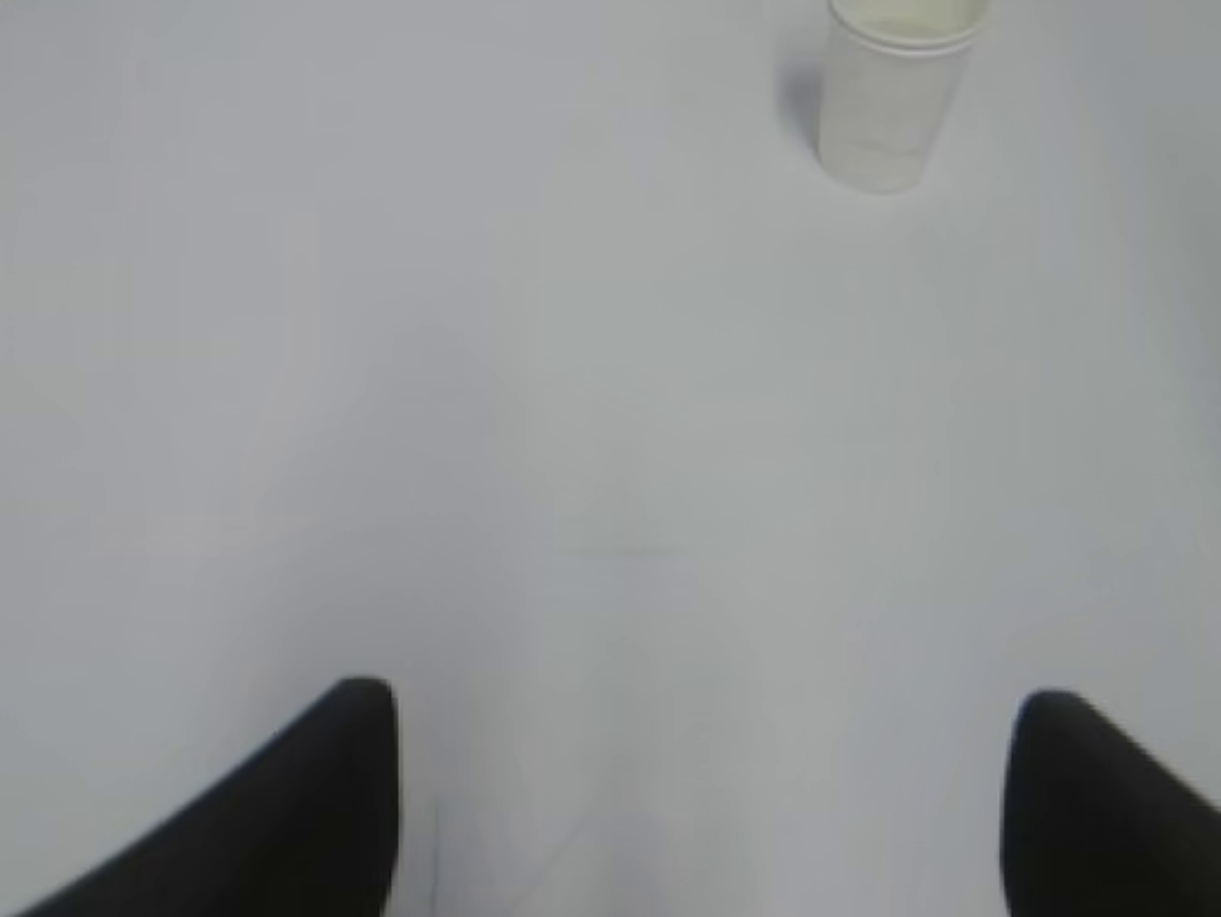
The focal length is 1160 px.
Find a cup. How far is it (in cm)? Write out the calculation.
Pixel: (906, 10)
Edge pixels: (828, 45), (953, 94)
Size in the image = sqrt((953 - 828)^2 + (94 - 45)^2) = 134 px
True size: about 6.0 cm
Depth = focal length * true size / size in the image = 1160 * 6.0 / 134 = 51.9 cm
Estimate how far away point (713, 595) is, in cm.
40.3
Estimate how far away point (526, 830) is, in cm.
34.8
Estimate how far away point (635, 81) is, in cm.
58.6
